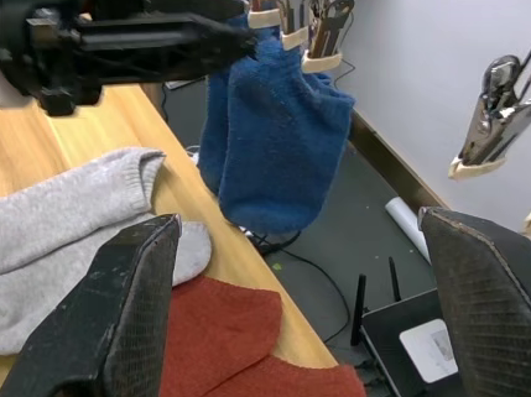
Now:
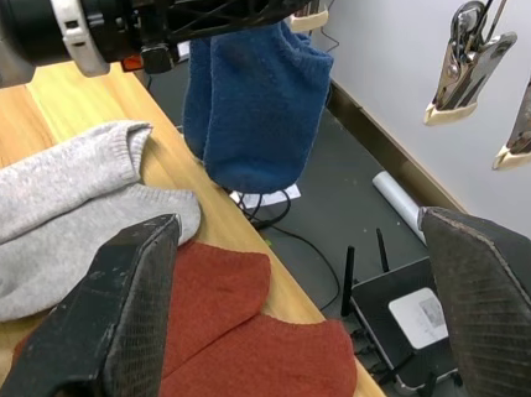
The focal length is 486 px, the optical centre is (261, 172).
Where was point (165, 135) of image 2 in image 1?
[178, 164]
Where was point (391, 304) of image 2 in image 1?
[402, 335]
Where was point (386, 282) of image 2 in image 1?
[397, 312]
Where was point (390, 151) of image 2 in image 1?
[404, 177]
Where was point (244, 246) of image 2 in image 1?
[255, 283]
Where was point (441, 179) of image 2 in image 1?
[455, 208]
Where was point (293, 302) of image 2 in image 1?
[305, 344]
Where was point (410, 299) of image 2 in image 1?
[421, 331]
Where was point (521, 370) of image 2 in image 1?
on the gripper
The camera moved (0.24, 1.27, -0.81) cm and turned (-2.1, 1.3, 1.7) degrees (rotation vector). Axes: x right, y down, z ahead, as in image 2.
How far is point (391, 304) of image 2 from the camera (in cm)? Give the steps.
Same point in image 1: (402, 335)
Lens distortion: small
Without the rotation = (402, 335) rotated by (2.1, -1.3, -1.7) degrees = (393, 310)
Parallax in y = 310 - 304 = 6 px, too small to triangulate
Estimated depth ≈ 102.4 cm
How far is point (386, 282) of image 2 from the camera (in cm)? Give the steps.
Same point in image 1: (397, 312)
Lens distortion: small
Without the rotation = (397, 312) rotated by (2.1, -1.3, -1.7) degrees = (388, 288)
Parallax in y = 288 - 282 = 6 px, too small to triangulate
Estimated depth ≈ 105.4 cm
